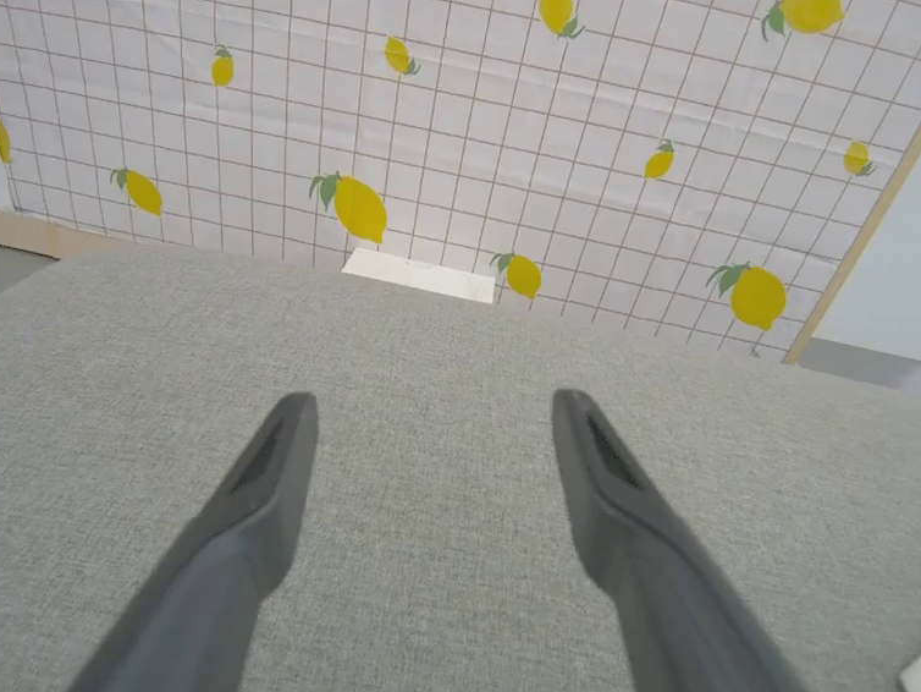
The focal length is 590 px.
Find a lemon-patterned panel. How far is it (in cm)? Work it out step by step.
Location: (487, 97)
Endpoints: (11, 155), (904, 155)
Size in pixels = 904 - 11 = 893 px
Physical size: about 126.7 cm
Distance = focal length * physical size / size in pixels = 590 * 126.7 / 893 = 83.7 cm
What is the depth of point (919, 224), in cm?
92.3
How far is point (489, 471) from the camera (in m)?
0.251
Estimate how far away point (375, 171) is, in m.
0.842
